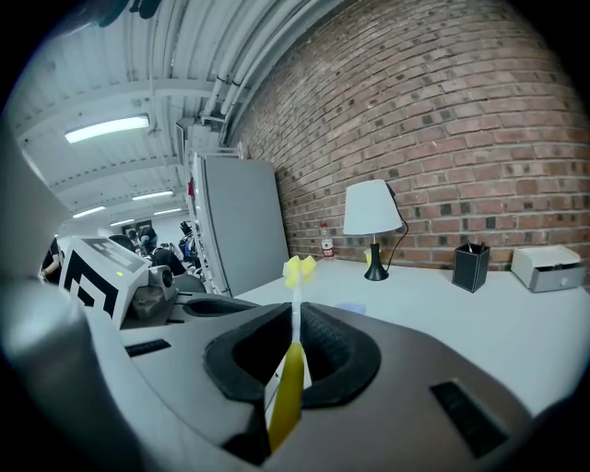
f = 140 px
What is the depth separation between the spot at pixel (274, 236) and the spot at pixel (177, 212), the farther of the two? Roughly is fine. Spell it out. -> two hundred seventy-seven centimetres
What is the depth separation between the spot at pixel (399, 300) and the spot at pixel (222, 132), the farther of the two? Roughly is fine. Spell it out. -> one hundred thirty-one centimetres
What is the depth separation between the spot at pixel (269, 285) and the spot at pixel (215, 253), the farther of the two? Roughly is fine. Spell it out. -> eleven centimetres
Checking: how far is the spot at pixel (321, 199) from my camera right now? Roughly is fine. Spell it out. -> eighty-one centimetres
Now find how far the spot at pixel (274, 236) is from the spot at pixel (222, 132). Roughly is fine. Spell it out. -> one hundred eighty-nine centimetres
